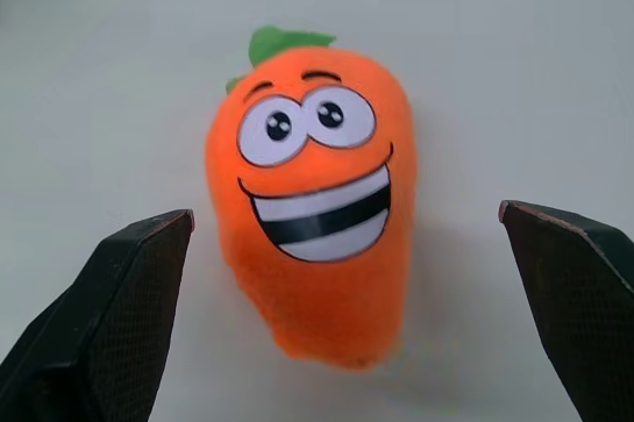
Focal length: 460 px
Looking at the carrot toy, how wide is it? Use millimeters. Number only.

58

